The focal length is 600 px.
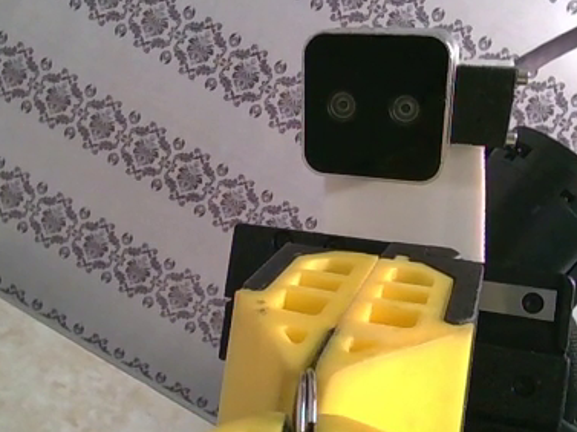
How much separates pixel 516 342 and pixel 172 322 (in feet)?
2.001

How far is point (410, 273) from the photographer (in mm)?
145

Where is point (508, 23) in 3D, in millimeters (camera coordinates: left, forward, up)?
(-237, 644, 206)

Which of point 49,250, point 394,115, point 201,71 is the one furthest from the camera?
point 49,250

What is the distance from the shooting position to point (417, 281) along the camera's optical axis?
145 mm

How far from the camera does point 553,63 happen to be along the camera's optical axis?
645 mm

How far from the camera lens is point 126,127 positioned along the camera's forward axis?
2.306ft

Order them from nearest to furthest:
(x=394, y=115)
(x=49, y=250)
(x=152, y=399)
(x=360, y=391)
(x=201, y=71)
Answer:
(x=360, y=391), (x=394, y=115), (x=152, y=399), (x=201, y=71), (x=49, y=250)

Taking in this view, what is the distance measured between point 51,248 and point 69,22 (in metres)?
0.268

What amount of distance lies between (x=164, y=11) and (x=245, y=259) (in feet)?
1.840

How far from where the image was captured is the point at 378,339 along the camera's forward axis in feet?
0.362

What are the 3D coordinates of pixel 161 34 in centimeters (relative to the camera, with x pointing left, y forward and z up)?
(14.3, 68.1, 20.4)

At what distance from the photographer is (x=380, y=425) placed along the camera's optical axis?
0.342 feet

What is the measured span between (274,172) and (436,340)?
0.590 metres

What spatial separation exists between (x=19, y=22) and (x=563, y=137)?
0.630 metres

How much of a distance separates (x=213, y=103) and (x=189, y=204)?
0.121 m

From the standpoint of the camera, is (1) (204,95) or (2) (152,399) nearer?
(2) (152,399)

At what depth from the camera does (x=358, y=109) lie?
17.3 cm

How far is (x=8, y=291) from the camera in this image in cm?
75.1

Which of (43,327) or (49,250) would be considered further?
(49,250)

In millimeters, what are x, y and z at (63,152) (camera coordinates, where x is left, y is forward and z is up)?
(266, 715, 75)

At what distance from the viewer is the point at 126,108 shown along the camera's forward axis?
0.699 m

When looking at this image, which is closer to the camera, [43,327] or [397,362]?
[397,362]
